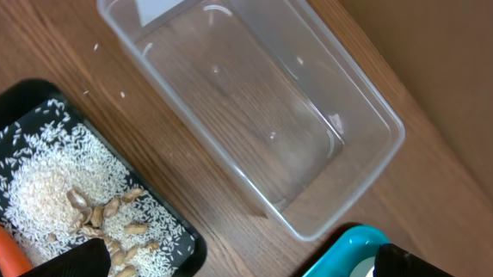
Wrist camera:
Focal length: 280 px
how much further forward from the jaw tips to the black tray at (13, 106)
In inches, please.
8.5 inches

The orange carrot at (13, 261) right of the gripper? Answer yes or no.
no

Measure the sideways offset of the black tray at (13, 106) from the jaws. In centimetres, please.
24.4 centimetres left

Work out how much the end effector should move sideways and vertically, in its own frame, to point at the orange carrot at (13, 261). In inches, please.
9.0 inches left, 5.7 inches down

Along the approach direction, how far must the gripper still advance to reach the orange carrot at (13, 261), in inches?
5.1 inches

